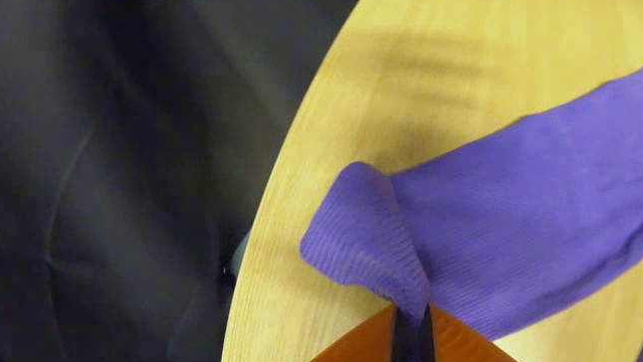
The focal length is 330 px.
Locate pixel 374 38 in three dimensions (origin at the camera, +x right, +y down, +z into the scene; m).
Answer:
(0.041, -0.148, 0.266)

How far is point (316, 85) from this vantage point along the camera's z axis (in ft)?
0.861

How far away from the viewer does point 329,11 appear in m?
0.549

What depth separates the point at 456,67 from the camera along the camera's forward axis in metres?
0.235

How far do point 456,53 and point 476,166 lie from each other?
0.400ft

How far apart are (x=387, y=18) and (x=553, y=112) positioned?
184mm

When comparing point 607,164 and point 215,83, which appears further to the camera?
point 215,83

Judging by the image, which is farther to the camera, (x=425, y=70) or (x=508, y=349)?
(x=425, y=70)

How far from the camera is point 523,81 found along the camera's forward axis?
0.705 feet

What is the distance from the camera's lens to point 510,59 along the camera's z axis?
224 mm

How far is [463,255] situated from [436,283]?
0.086 feet

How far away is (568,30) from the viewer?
8.63 inches

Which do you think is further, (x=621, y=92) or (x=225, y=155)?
(x=225, y=155)

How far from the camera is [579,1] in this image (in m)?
0.227

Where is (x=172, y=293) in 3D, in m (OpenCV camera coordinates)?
(-0.355, 0.274, 0.634)

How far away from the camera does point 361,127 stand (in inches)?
9.36

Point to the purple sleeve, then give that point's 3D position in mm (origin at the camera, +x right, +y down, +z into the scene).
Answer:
(373, 231), at (28, 33, 178)

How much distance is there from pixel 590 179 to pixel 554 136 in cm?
4.8

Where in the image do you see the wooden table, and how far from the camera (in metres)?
(474, 61), 0.233 metres
